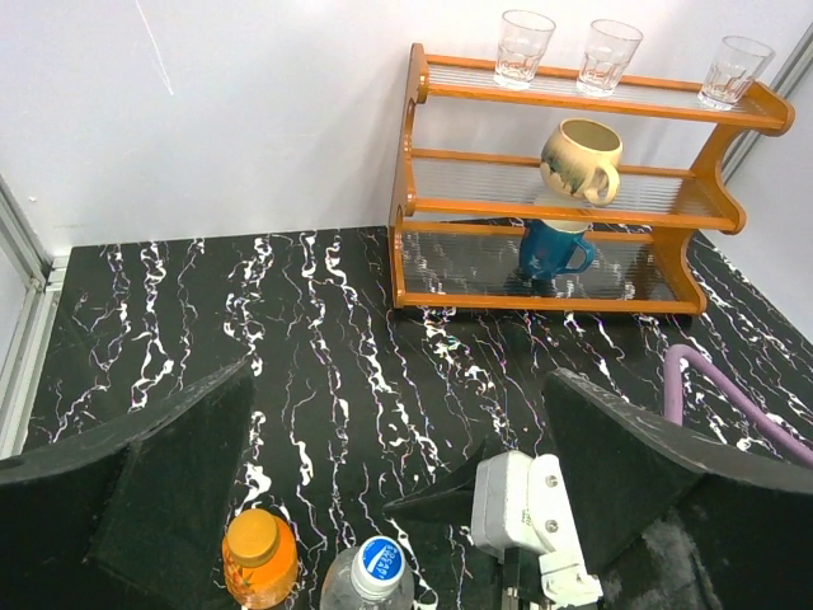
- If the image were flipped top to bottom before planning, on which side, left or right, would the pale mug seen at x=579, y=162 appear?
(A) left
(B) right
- (B) right
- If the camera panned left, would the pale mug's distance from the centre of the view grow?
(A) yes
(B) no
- (A) yes
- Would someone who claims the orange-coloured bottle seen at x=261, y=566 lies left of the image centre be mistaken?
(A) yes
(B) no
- (B) no
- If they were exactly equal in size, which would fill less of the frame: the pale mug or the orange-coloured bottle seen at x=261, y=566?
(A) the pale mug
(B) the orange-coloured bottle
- (A) the pale mug
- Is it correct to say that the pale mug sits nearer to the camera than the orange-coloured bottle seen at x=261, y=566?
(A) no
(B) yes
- (A) no
